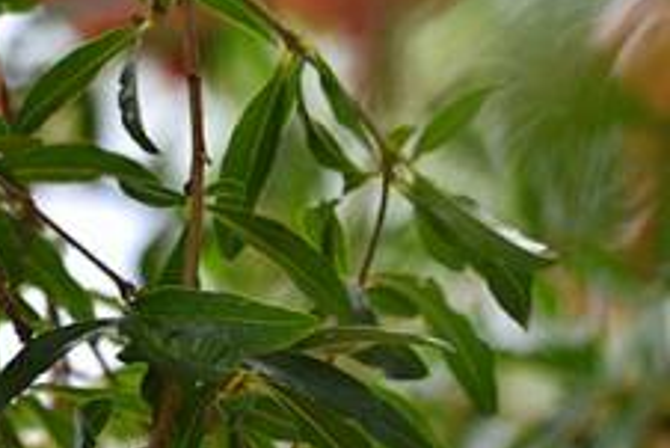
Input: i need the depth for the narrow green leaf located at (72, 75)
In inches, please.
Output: Around 49.4 in.
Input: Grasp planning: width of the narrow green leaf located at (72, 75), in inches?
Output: 0.4 in
